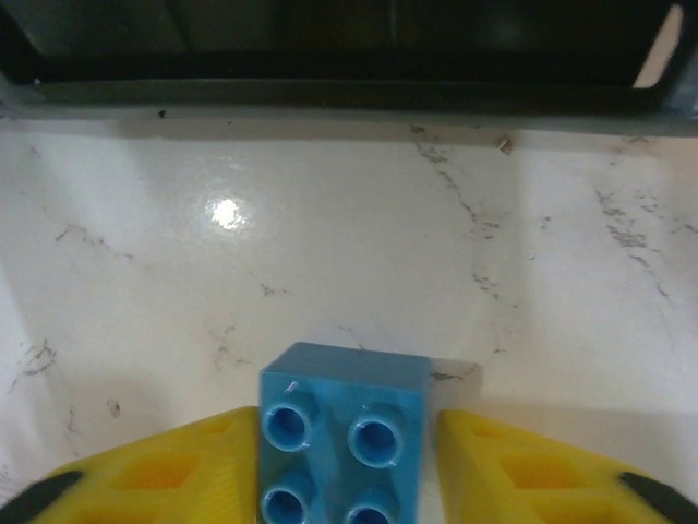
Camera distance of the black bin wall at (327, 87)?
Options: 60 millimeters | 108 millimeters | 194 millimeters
60 millimeters
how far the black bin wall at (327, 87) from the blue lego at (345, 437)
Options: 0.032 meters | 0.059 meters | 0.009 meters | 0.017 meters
0.059 meters
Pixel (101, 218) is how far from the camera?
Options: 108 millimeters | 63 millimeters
108 millimeters
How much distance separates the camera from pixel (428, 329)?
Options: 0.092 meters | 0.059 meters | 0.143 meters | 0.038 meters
0.092 meters
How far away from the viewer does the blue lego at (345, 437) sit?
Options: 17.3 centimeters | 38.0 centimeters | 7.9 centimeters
7.9 centimeters
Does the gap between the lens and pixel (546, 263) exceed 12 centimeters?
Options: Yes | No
No
